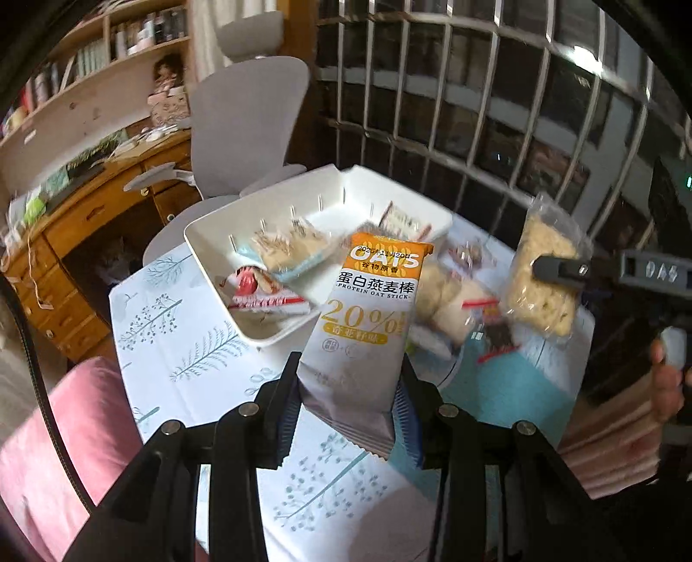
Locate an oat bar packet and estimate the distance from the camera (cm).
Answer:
(368, 320), 11.7 cm

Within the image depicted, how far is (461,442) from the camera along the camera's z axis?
61 millimetres

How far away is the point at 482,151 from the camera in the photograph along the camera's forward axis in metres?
0.520

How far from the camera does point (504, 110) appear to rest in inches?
16.11

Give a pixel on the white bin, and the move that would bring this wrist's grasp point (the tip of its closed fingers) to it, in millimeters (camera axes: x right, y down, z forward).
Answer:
(207,241), offset (-210, -113, 239)

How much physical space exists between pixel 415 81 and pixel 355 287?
2.274ft

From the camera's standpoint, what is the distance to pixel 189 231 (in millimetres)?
331

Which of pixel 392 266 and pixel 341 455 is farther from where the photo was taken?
pixel 341 455

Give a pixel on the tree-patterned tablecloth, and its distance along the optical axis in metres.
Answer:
(181,333), 0.320 metres

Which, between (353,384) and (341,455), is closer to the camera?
(353,384)

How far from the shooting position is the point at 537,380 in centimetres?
27.8

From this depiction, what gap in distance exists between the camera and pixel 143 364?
11.06 inches

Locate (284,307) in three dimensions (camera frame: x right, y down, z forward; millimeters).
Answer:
(-67, 17, 298)

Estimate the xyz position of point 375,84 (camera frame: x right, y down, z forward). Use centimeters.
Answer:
(9.2, -60.2, 59.3)

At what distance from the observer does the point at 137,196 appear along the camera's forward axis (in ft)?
2.439

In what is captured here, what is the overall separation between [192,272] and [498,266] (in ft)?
1.742

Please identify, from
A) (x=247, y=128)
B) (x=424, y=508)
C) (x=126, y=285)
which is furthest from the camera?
(x=247, y=128)

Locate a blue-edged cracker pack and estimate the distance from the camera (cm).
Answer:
[289,250], 34.2 cm

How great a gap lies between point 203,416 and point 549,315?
0.344 metres

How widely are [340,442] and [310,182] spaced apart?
40.3 centimetres

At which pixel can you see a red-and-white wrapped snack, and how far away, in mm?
(259,289), 288 mm

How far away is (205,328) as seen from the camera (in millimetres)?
327
